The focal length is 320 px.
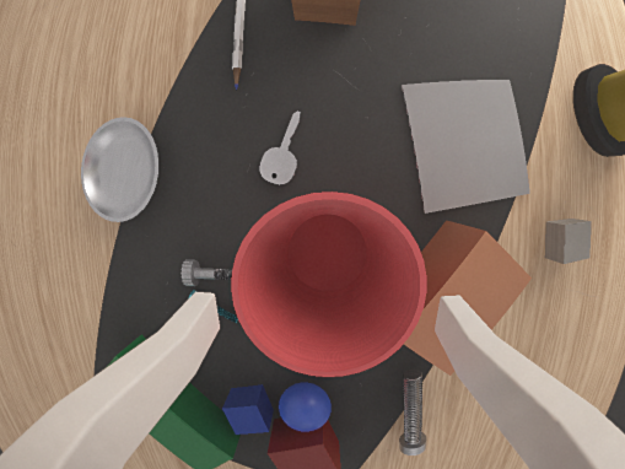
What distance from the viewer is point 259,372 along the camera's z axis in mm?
238

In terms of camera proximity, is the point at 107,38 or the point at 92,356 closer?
the point at 107,38

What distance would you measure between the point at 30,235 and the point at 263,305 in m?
0.28

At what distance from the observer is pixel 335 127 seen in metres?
0.21

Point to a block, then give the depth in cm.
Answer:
(468,276), 15.9 cm

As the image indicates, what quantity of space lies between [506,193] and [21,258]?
46.8 centimetres

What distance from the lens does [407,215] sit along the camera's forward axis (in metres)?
0.22

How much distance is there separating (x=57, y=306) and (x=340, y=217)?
29.4 centimetres

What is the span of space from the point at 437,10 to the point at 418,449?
14.46 inches

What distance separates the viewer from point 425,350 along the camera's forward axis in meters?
0.17

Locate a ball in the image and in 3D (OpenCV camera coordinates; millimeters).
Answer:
[305,406], at (-7, 123, 203)

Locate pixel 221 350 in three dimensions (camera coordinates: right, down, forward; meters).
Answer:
(-0.074, 0.094, 0.237)

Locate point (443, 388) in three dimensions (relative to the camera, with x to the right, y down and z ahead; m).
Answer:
(0.112, 0.137, 0.238)

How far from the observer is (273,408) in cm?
24.4

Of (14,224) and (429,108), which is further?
(14,224)

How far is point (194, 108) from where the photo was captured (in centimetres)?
21.1

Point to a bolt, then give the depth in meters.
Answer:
(197, 273), 0.214 meters

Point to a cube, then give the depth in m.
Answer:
(248,409), 0.213 m

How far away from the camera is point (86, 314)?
0.794 feet

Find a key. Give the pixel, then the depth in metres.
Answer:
[280,157], 0.210 metres

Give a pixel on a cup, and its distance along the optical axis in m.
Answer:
(328, 284), 0.221 m

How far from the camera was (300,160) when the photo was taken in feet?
0.70
